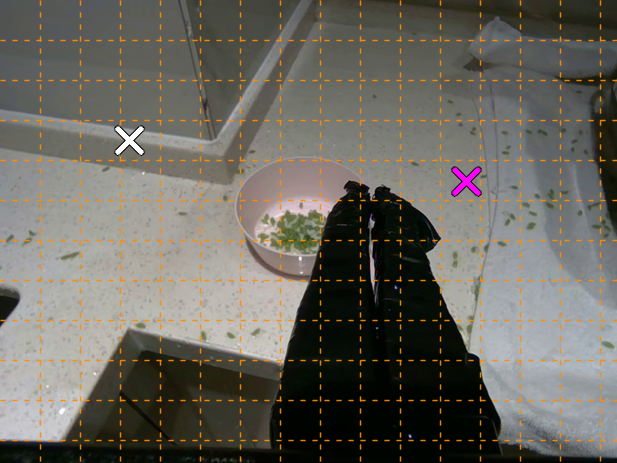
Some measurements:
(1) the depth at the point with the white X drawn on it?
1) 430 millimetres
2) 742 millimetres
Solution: 1
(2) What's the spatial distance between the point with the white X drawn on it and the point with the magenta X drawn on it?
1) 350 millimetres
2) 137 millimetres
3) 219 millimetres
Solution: 1
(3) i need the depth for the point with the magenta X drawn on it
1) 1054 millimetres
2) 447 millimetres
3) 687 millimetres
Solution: 2
